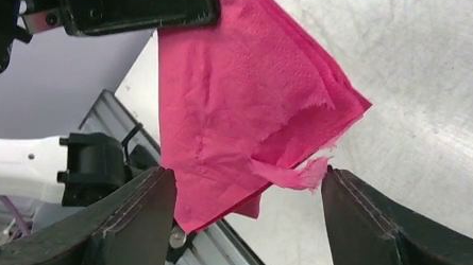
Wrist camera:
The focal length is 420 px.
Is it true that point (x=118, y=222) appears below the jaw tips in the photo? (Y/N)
Y
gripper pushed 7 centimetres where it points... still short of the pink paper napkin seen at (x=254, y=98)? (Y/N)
N
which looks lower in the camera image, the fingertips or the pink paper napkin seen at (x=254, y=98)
the fingertips
